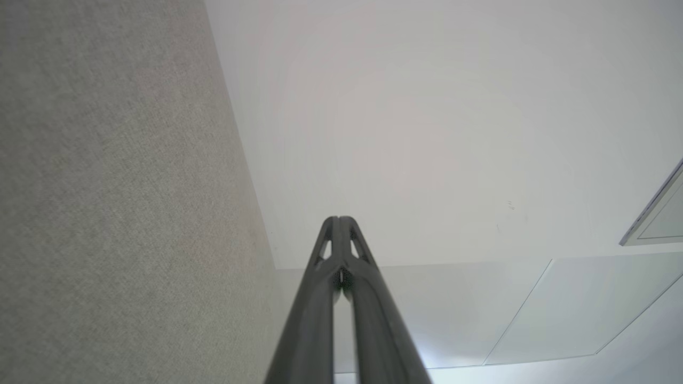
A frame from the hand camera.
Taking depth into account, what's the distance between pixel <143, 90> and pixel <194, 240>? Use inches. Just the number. 5.5
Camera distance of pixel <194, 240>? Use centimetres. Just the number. 25.6
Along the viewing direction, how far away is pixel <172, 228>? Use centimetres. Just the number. 22.2
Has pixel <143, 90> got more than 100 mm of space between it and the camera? Yep
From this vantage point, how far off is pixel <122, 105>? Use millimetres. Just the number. 177
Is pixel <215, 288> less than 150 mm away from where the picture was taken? Nope
